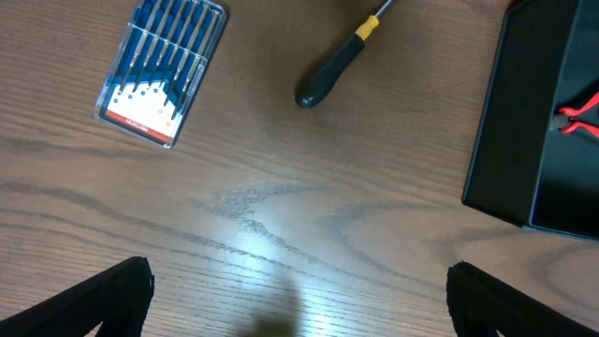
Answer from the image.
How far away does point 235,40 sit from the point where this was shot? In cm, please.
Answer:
It's roughly 27.0 cm from the lens.
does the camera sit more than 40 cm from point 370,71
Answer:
No
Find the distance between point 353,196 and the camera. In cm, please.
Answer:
It's about 28.4 cm away.
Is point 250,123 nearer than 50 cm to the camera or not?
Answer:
Yes
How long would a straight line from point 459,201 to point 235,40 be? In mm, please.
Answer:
Approximately 254 mm.
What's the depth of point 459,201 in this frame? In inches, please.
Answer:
Close to 11.3 in.
